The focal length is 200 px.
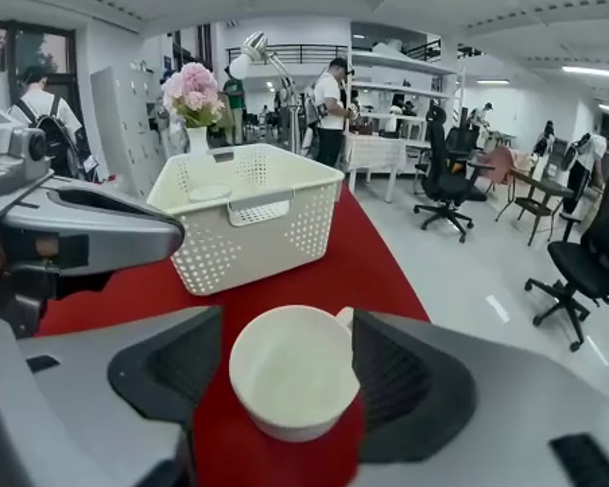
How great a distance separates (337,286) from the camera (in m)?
0.294

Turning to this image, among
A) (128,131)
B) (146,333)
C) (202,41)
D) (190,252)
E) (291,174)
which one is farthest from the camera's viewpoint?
(202,41)

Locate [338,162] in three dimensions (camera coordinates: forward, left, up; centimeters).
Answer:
(220.2, -40.5, 91.5)

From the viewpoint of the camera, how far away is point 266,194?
208 mm

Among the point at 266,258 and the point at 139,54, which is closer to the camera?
the point at 266,258

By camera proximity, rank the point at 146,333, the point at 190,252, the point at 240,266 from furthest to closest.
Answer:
the point at 240,266 > the point at 190,252 > the point at 146,333

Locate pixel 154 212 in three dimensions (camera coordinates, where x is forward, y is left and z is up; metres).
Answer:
(0.118, 0.103, 0.019)

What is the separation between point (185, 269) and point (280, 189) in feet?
0.489

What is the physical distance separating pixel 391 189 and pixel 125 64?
3706mm

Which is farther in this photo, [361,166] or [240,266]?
[361,166]

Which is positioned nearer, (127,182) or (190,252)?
(190,252)

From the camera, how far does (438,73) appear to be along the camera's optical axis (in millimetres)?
2188

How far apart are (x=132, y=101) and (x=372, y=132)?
311.2 cm

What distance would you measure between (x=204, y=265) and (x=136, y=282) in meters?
0.160

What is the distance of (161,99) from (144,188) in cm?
150.3

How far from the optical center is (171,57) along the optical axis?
2611 mm

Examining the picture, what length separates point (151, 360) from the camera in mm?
51

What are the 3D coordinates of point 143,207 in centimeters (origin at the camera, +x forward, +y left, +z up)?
(11.8, 11.4, 2.3)

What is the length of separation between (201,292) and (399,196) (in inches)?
106.96

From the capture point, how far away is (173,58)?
2.667 metres

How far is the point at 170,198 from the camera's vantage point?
296 mm

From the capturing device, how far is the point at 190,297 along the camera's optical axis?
0.262 meters

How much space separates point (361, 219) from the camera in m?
0.455
